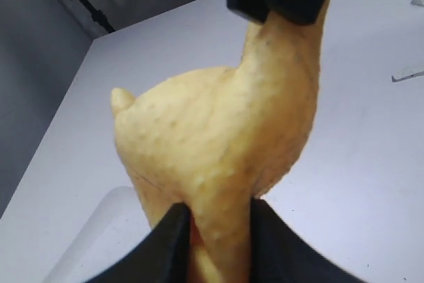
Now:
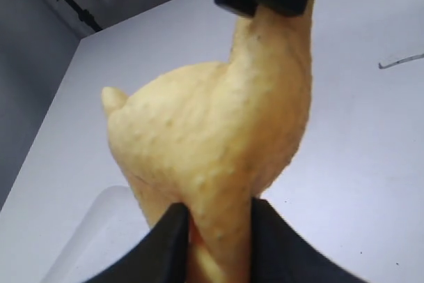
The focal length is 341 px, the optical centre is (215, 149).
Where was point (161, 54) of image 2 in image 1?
[173, 58]
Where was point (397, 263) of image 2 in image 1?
[404, 278]
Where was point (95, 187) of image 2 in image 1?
[102, 186]
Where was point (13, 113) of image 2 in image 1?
[23, 110]
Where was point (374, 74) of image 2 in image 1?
[387, 87]
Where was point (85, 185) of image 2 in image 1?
[92, 184]
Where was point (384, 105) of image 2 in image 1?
[396, 118]
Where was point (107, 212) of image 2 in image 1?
[113, 212]
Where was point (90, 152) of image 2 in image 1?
[99, 151]
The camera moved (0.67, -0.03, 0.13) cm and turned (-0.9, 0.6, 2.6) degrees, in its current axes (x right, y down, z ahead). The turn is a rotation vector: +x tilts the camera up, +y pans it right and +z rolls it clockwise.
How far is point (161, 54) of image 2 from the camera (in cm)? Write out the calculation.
In image 1: (173, 58)
Lens distortion: small
Without the rotation = (173, 58) rotated by (0.9, -0.6, -2.6) degrees = (165, 54)
Shift in x = 165 - 161 = 4 px, too small to triangulate
Estimated depth: about 62.7 cm
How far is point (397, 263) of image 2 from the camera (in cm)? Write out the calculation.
In image 1: (404, 278)
Lens distortion: small
Without the rotation = (404, 278) rotated by (0.9, -0.6, -2.6) degrees = (404, 263)
Shift in x = 404 - 397 = 7 px, too small to triangulate
Estimated depth: about 28.5 cm
